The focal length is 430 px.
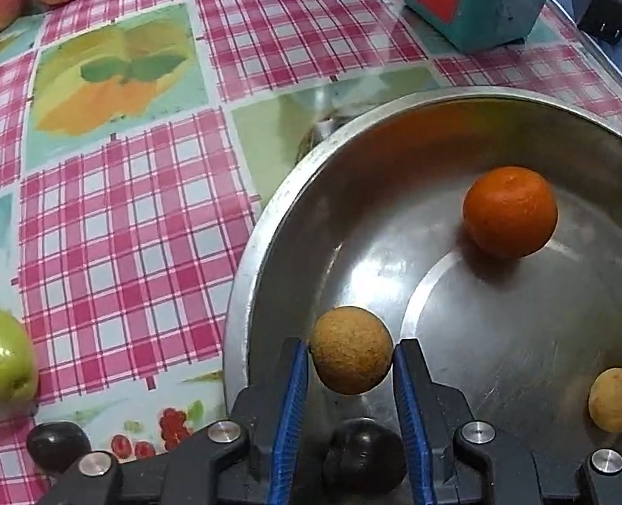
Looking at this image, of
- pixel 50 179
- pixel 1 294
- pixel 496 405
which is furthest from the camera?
pixel 50 179

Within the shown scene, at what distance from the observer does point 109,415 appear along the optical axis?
0.154 metres

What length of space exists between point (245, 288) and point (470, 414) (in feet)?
0.269

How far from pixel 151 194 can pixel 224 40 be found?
0.371 ft

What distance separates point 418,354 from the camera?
0.358ft

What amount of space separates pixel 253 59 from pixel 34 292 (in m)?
0.173

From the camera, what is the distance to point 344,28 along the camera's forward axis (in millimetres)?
242

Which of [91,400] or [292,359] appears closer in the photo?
[292,359]

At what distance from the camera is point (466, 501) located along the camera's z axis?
0.063 metres

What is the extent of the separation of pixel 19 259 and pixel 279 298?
14.1 cm

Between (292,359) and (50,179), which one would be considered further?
(50,179)

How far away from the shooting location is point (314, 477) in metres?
0.133

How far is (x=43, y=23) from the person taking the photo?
268mm

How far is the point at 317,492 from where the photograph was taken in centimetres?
12.9

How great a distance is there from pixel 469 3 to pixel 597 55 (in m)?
0.131

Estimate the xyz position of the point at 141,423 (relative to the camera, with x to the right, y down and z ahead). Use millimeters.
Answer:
(-68, 68, 153)

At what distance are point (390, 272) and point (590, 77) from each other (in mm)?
209

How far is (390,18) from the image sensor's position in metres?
0.249

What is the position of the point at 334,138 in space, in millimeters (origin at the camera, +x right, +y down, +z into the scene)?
(9, -45, 165)

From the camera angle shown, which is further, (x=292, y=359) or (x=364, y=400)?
(x=364, y=400)

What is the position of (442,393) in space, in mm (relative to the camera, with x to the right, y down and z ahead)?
(31, 34, 95)

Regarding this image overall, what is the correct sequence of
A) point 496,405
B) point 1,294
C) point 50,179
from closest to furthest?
1. point 496,405
2. point 1,294
3. point 50,179

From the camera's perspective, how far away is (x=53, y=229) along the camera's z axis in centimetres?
18.9
